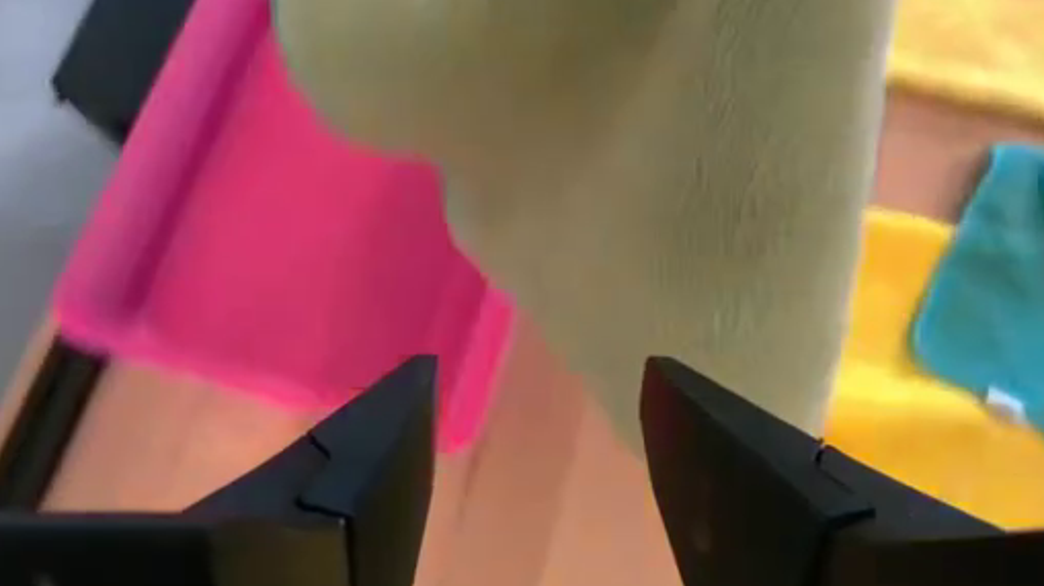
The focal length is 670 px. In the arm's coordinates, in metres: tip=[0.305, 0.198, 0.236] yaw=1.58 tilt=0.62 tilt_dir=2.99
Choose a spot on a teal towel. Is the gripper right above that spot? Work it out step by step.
Teal towel: at (1024, 328)
Spot straight below the gripper: (456, 431)
Offset right in the picture ~ 0.330 m
Offset up in the picture ~ 0.055 m
Picture right, in the arm's axes = (cos(yaw), sin(yaw)) = (cos(1.58), sin(1.58)) = (-0.009, 1.000)
Picture up, in the arm's axes = (-sin(yaw), cos(yaw)) = (-1.000, -0.009)
Move = offset right * picture right + offset up * picture up = 0.330 * (-0.009, 1.000) + 0.055 * (-1.000, -0.009) = (-0.058, 0.330) m
Target = tip + move = (0.305, 0.198) + (-0.058, 0.330) = (0.247, 0.528) m
Distance to move = sqrt((-0.058)**2 + 0.330**2) = 0.335 m
Lined up (within 0.02 m)? 0.335 >= 0.02, so no
